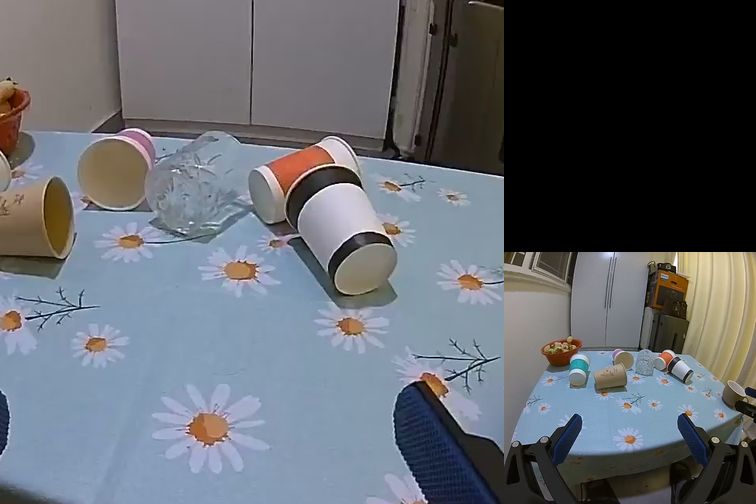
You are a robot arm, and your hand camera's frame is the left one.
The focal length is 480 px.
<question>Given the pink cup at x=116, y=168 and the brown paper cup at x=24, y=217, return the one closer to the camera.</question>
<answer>The brown paper cup, by the look of it.</answer>
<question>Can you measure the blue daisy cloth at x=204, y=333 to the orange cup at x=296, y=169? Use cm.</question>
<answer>Just about 18.3 centimetres.</answer>
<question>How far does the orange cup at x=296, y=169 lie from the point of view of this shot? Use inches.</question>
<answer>Close to 16.9 inches.</answer>
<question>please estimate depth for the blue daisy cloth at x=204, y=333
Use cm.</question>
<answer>Approximately 33.7 centimetres.</answer>
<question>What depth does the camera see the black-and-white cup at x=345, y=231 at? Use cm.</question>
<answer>Depth: 34.8 centimetres.</answer>
